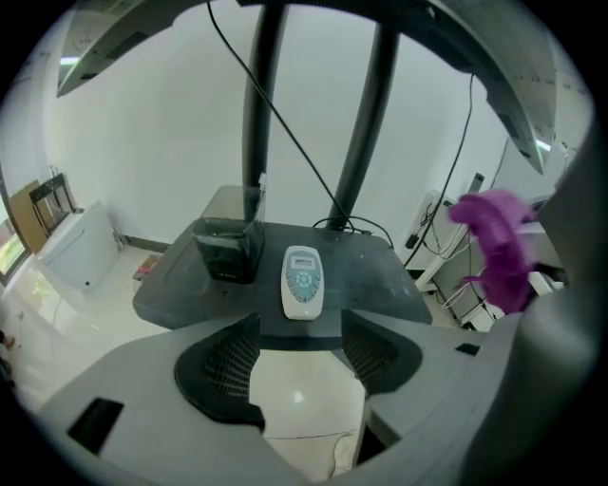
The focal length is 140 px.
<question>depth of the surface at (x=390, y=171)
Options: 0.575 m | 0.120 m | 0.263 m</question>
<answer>0.575 m</answer>
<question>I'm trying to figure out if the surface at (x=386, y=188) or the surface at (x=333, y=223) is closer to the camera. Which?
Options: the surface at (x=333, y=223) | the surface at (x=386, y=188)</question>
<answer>the surface at (x=333, y=223)</answer>
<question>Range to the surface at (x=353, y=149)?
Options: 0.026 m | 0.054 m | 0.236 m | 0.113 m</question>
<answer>0.236 m</answer>
